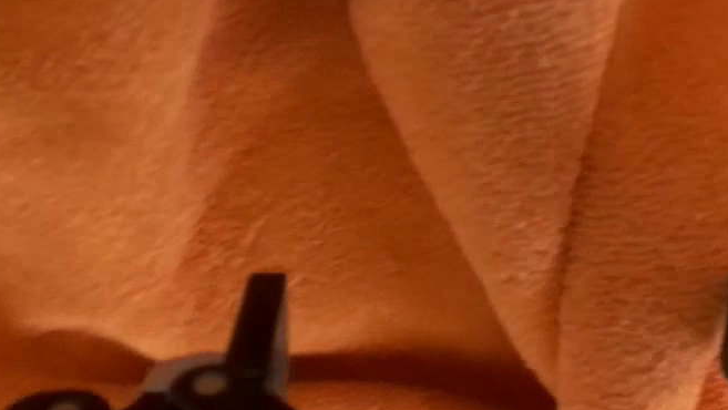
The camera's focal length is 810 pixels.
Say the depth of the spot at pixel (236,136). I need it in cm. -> 18.8
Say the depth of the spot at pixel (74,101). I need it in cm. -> 16.8
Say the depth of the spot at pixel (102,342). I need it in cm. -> 20.3
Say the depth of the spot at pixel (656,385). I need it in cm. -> 16.3
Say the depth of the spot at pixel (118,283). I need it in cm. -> 19.4
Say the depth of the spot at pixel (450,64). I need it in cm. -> 15.2
